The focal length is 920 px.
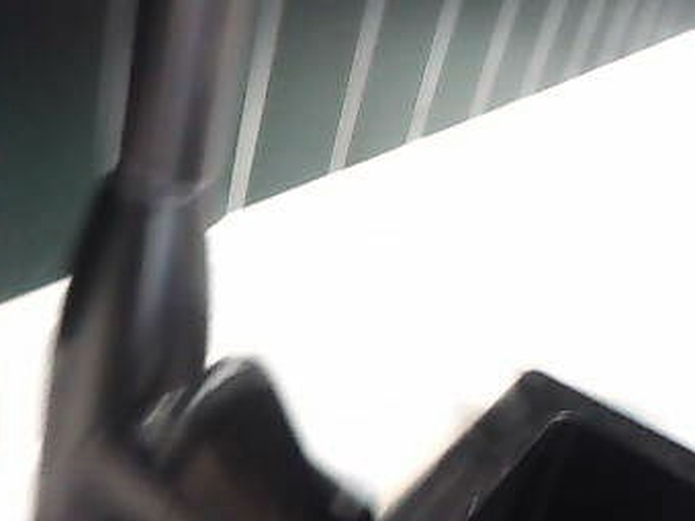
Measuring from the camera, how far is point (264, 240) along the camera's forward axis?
0.41m

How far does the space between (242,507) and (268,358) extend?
0.747 ft

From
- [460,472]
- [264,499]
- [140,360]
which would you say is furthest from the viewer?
[460,472]

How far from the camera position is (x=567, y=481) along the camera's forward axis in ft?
1.37

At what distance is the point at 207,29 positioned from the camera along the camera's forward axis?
18.7cm

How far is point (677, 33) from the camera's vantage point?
0.90 m

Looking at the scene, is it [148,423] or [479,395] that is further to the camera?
[479,395]

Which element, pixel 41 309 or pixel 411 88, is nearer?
pixel 41 309

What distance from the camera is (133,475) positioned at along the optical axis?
0.22 metres

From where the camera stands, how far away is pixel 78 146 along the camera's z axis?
0.29 m

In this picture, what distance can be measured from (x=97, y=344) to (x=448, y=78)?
0.34m

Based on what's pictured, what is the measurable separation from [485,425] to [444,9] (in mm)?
210

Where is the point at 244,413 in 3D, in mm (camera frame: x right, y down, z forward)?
(-18, 27, 160)

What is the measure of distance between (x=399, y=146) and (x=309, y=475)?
12.98 inches

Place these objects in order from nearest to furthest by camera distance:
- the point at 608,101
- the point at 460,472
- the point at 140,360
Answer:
the point at 140,360, the point at 460,472, the point at 608,101

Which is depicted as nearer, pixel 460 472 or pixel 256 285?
pixel 460 472

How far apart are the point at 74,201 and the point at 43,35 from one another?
0.06 meters

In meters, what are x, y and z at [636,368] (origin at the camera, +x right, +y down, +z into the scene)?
(0.146, 0.055, 0.466)

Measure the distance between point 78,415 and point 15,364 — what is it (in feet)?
0.26

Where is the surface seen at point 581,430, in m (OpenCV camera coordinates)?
(0.104, 0.076, 0.410)

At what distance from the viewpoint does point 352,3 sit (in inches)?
15.52

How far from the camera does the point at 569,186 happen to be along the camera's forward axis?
659mm

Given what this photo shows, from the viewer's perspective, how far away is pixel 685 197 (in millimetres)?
694
